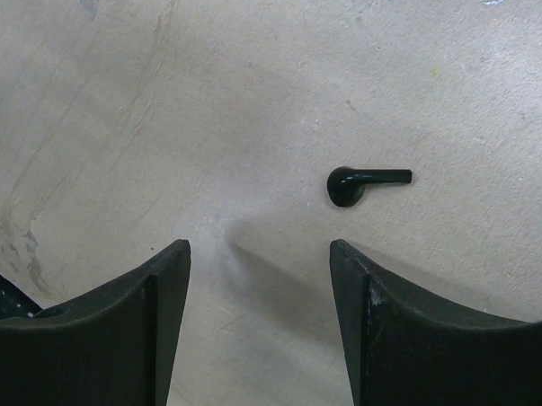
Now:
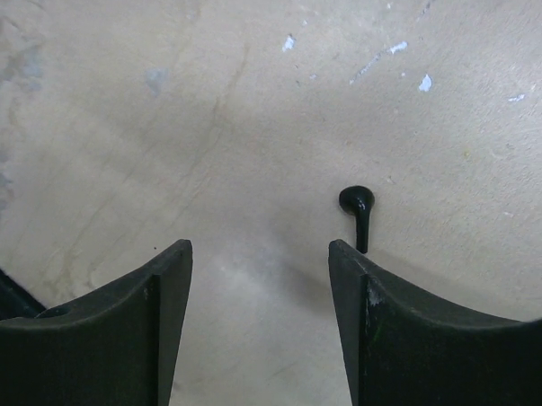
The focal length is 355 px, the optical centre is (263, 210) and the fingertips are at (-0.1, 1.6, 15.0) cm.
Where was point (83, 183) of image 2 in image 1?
[19, 122]
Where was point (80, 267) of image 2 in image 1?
[19, 216]
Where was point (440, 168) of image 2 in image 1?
[405, 89]
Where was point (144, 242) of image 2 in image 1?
[84, 186]
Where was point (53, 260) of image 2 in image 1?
out of view
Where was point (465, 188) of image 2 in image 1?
[432, 111]
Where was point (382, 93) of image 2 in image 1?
[341, 3]
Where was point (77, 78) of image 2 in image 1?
[6, 0]
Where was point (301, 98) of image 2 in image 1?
[251, 13]
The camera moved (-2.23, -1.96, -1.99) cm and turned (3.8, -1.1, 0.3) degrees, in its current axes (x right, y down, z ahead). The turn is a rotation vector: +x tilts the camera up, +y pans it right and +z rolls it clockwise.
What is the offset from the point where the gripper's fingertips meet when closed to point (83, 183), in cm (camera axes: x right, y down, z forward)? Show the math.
Same point in image 1: (19, 122)
Lens distortion: small
With the camera's turn undone = (19, 122) rotated by (-3.8, 1.1, -0.3) degrees = (32, 149)
Parallax in x = 32 − 83 = -51 px
Pixels from centre = 32 − 263 = -231 px
Depth = (focal length × move right − pixels from centre × move ahead) / parallax = (355 × (-2.23) − (-231) × (-1.99)) / (-51) = (-791.65 − 459.69) / (-51) = -1251.34 / (-51) = 24.5 cm
Right of the camera ≈ -12.6 cm
Down from the camera ≈ -1.9 cm
From the fingertips = (right, down, depth) − fingertips = (-12.6, -1.9, 24.5) − (-0.1, 1.6, 15.0) = (-12.5, -3.5, 9.5) cm
Between the fingers? no
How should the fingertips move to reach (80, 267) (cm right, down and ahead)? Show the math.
Same point in image 1: (19, 216)
Lens distortion: small
With the camera's turn undone = (19, 216) rotated by (-3.8, 1.1, -0.3) degrees = (28, 241)
Parallax in x = 28 − 80 = -52 px
Pixels from centre = 28 − 263 = -235 px
Depth = (focal length × move right − pixels from centre × move ahead) / parallax = (355 × (-2.23) − (-235) × (-1.99)) / (-52) = (-791.65 − 467.65) / (-52) = -1259.3 / (-52) = 24.2 cm
Right of the camera = (x − centre x) × depth / focal length = (80 − 263) × 24.2 / 355 = -12.5 cm
Down from the camera = (y − centre y) × depth / focal length = (267 − 210) × 24.2 / 355 = 3.9 cm
From the fingertips = (right, down, depth) − fingertips = (-12.5, 3.9, 24.2) − (-0.1, 1.6, 15.0) = (-12.4, 2.3, 9.2) cm
Between the fingers? no
